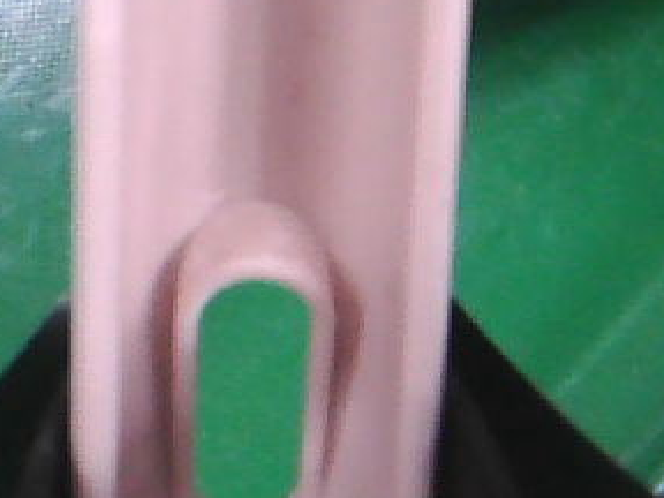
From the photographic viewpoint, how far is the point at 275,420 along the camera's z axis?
0.745 feet

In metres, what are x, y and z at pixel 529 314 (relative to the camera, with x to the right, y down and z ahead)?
(0.034, 0.011, 0.207)

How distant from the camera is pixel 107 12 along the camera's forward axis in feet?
0.325

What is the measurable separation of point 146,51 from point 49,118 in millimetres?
76

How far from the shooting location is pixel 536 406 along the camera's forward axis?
96 millimetres

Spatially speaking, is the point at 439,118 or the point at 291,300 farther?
the point at 291,300

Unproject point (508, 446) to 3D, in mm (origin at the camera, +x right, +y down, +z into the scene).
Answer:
(13, 14, 89)

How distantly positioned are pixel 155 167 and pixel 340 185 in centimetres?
1.8

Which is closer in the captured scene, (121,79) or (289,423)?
(121,79)

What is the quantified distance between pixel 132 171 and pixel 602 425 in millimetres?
143

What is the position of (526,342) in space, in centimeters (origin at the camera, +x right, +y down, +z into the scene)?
(3.4, 1.6, 21.1)

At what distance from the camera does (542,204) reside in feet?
0.639

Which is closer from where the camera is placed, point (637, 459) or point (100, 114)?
point (100, 114)

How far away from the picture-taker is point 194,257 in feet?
0.370

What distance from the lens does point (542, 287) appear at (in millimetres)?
204

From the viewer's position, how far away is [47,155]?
18.2 centimetres

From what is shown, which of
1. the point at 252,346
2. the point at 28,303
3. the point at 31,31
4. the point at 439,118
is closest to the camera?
the point at 439,118

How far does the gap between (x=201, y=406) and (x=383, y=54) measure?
0.128 m

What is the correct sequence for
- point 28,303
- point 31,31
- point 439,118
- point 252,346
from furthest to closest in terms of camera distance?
point 252,346
point 28,303
point 31,31
point 439,118

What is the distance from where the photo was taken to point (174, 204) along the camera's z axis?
0.112 meters

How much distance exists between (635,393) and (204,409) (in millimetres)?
80

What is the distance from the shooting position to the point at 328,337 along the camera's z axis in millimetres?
116

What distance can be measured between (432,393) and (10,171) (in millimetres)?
106
